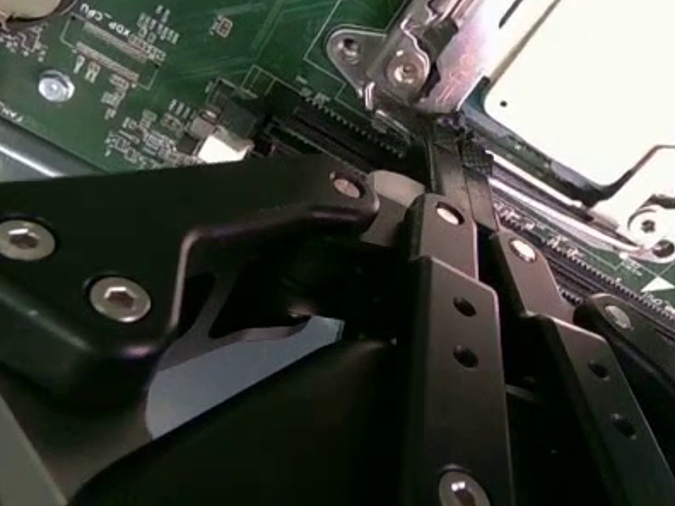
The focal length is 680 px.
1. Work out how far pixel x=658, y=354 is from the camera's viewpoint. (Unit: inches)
about 4.2 in
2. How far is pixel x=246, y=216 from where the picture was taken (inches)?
about 3.7 in
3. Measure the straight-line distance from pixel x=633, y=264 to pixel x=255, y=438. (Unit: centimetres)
about 13.2 cm
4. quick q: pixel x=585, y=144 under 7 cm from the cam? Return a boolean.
false
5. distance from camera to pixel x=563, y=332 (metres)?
about 0.097 m
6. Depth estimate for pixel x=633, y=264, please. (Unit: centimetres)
about 17.1 cm
